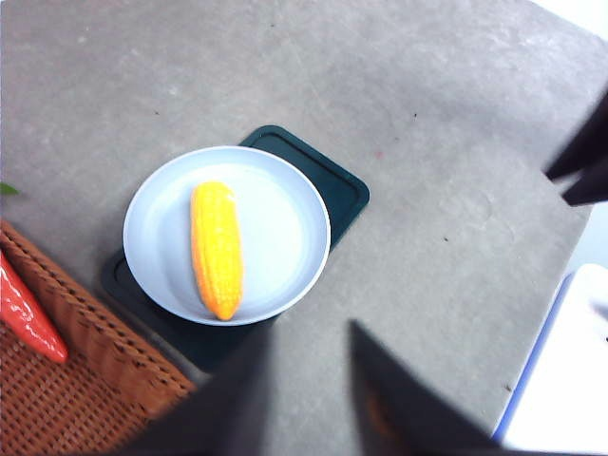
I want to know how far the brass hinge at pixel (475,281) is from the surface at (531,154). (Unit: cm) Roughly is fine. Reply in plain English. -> The camera can't see the brass hinge from here.
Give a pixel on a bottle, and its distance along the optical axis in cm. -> There isn't a bottle in this view.
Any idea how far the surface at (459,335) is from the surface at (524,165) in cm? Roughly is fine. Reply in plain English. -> About 26cm, straight-line.
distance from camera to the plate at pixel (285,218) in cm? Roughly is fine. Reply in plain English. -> Roughly 47cm from the viewpoint.
